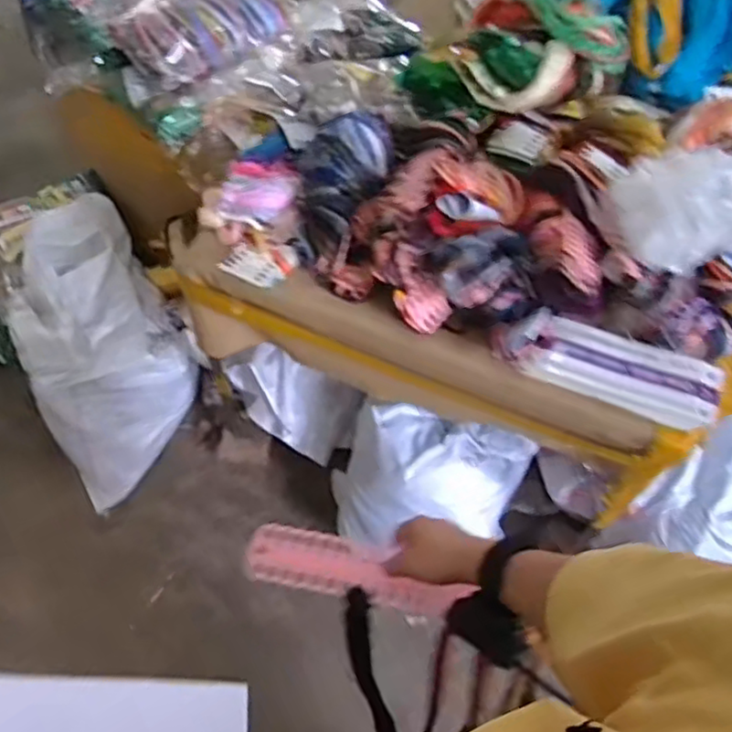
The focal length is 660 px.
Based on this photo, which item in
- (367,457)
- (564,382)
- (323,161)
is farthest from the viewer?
(367,457)

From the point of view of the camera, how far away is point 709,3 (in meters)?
1.219

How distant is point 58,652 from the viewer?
128.8cm

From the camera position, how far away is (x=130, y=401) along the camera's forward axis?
140.8 centimetres

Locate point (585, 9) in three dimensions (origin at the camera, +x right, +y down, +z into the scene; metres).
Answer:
(0.366, -0.594, 1.075)

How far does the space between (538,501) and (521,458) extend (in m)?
0.224

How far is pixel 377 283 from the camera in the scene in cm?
102.9

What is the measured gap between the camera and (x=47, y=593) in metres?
1.363

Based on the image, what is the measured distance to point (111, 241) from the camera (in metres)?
1.419

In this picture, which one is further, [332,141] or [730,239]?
[332,141]

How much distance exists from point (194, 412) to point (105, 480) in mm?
277

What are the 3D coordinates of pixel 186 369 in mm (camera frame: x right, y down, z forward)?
(-390, 8, 1437)

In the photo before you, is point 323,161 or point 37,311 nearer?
point 323,161

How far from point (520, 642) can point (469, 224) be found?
599 millimetres

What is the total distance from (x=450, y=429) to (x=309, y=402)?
336mm

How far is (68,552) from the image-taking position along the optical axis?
1.436m

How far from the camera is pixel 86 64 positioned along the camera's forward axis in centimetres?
129.3

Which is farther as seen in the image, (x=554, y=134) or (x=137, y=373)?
(x=137, y=373)

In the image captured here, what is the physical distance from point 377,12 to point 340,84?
0.437m

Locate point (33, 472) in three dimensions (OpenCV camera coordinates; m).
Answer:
(-0.881, 0.283, 1.758)

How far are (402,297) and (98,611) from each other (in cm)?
94.0

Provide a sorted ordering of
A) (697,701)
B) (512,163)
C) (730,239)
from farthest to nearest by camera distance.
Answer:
(512,163) > (730,239) > (697,701)

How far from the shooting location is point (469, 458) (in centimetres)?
129.3
